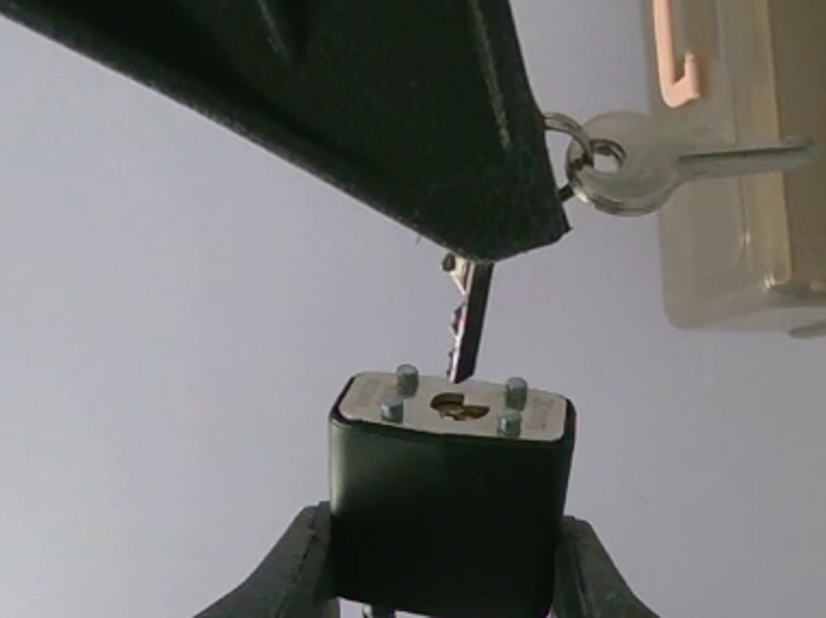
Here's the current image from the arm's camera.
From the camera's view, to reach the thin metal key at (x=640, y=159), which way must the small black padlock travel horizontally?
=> right
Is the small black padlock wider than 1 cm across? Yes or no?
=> Yes.
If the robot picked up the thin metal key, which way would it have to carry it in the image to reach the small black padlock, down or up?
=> down
